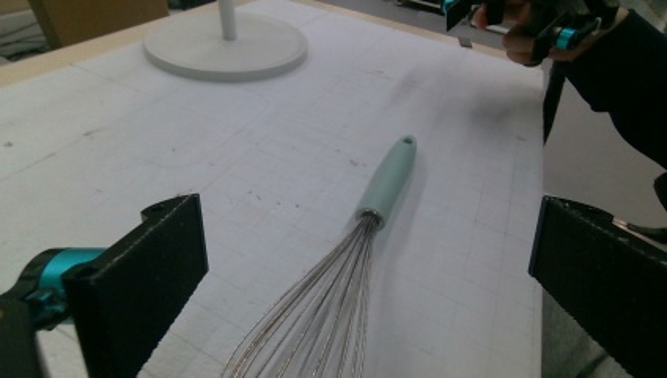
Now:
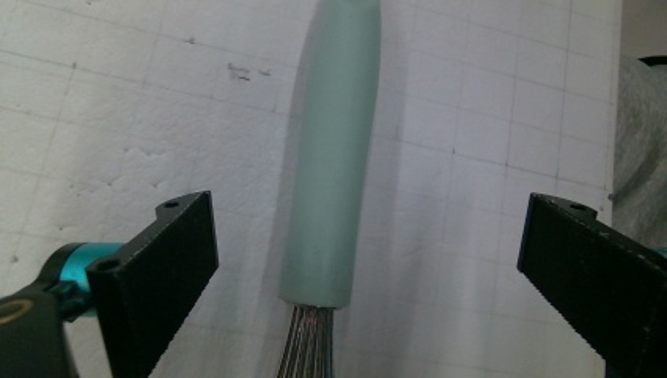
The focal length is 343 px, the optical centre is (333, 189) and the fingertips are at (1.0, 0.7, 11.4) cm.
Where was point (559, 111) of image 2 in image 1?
[506, 212]
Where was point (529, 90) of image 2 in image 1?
[489, 201]
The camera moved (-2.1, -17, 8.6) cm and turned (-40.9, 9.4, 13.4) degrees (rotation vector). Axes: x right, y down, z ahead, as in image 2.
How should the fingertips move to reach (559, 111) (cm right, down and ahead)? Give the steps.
In image 1: (506, 212)
Lens distortion: small
Corrected for the turn = (506, 212) rotated by (40.9, -9.4, -13.4) degrees = (444, -108)
Disparity in y = -108 - 111 = -219 px
Pixels from centre = -108 - 189 = -297 px
Depth = (focal length * move down - pixels from centre * move ahead) / disparity = (343 * (-17) - (-297) * 8.6) / (-219) = (-5831 - (-2554.2)) / (-219) = -3276.8 / (-219) = 15.0 cm
Right of the camera = (x - centre x) * depth / focal length = (559 - 333) * 15.0 / 343 = 9.9 cm
Down from the camera = (y - centre y) * depth / focal length = (111 - 189) * 15.0 / 343 = -3.4 cm
Offset = (right, down, depth) - fingertips = (9.9, -3.4, 15.0) - (1.0, 0.7, 11.4) = (8.9, -4.1, 3.6) cm
Is that point where the fingertips would close? no
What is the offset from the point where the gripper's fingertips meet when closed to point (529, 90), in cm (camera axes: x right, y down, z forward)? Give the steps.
In image 1: (489, 201)
Lens distortion: small
Corrected for the turn = (489, 201) rotated by (40.9, -9.4, -13.4) degrees = (425, -121)
Disparity in y = -121 - 90 = -211 px
Pixels from centre = -121 - 189 = -310 px
Depth = (focal length * move down - pixels from centre * move ahead) / disparity = (343 * (-17) - (-310) * 8.6) / (-211) = (-5831 - (-2666)) / (-211) = -3165 / (-211) = 15.0 cm
Right of the camera = (x - centre x) * depth / focal length = (529 - 333) * 15.0 / 343 = 8.6 cm
Down from the camera = (y - centre y) * depth / focal length = (90 - 189) * 15.0 / 343 = -4.3 cm
Offset = (right, down, depth) - fingertips = (8.6, -4.3, 15.0) - (1.0, 0.7, 11.4) = (7.6, -5.0, 3.6) cm
Is that point where the fingertips would close? no
